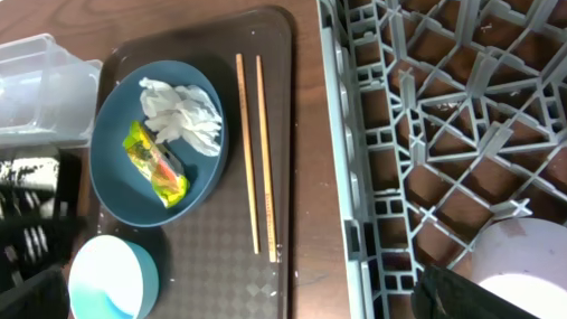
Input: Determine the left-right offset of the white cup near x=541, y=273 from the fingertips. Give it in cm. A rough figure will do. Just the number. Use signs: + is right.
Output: 17
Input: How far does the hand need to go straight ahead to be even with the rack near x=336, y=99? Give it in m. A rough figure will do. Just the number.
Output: 0.21
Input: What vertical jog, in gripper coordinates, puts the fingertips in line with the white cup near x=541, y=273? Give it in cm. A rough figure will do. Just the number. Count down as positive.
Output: 7
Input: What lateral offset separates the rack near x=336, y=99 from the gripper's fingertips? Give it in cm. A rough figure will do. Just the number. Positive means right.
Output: 8
